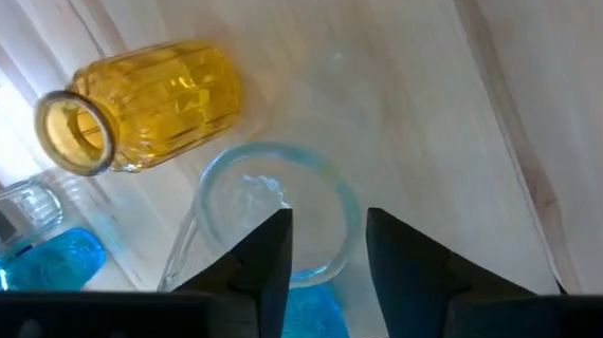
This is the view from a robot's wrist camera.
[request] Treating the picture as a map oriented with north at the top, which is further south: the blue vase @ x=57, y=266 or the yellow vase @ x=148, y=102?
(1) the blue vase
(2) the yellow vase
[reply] 1
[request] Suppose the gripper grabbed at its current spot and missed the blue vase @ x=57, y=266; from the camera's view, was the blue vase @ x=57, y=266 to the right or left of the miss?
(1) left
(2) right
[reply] 1
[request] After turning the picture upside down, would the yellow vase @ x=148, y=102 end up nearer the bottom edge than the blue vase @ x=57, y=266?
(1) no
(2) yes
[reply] 2
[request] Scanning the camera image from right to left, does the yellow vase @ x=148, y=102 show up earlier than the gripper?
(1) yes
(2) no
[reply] 2
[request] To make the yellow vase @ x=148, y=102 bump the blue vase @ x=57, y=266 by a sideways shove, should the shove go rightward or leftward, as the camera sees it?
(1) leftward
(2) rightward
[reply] 1
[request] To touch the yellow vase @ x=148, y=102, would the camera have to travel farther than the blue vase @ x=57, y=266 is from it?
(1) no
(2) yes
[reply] 1
